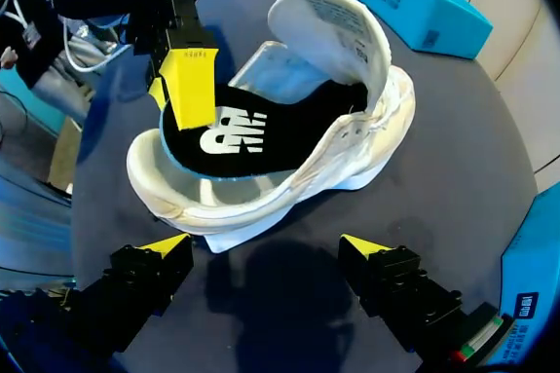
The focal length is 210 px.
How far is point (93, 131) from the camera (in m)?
0.26
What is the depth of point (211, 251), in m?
0.18
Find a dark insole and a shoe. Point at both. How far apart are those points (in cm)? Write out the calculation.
Dark insole: pixel (262, 135), depth ≈ 12.4 cm
Shoe: pixel (229, 211), depth ≈ 10.9 cm
Difference across the image ≈ 4.7 cm
Depth difference = 12.4 − 10.9 = 1.5 cm
Straight-line distance = √(difference across the image² + depth difference²) = √(4.7² + 1.5²) = 4.9 cm
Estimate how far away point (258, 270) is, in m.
0.17
